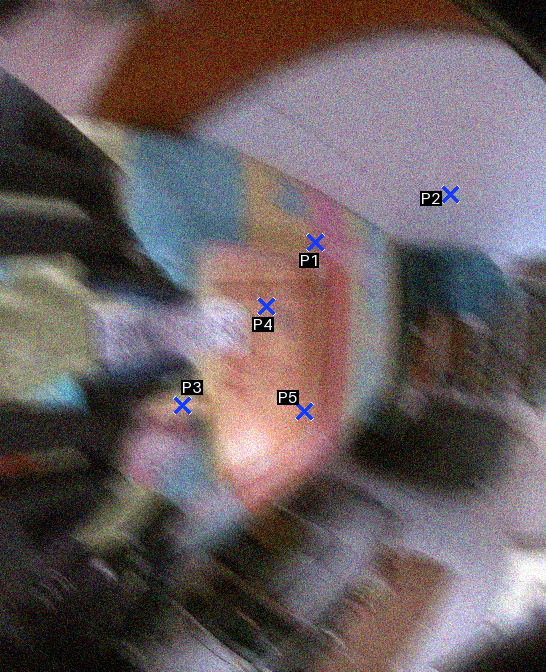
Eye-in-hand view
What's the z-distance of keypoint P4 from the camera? It's 28.7 cm away.
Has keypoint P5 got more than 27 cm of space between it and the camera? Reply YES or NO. YES
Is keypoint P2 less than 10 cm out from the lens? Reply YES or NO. NO
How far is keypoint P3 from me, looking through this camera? Roughly 21.0 cm from the viewpoint.
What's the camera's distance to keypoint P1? I'd say 35.1 cm.
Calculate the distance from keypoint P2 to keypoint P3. Straight line: 47.7 cm.
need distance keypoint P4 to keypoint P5 Estimated: 18.7 cm.
